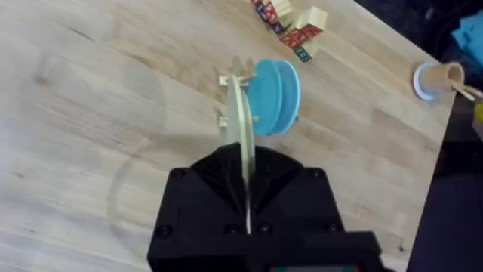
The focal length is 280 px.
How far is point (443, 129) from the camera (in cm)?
63.9
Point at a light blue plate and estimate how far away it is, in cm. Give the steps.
Pixel: (290, 83)
Edge pixels: (284, 131), (288, 62)
Apparent size = sqrt((288 - 284)^2 + (131 - 62)^2) = 69 px
Actual size: about 9.9 cm
Depth = focal length * actual size / apparent size = 280 * 9.9 / 69 = 40.2 cm
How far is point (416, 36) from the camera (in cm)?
173.1
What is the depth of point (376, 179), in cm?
56.9
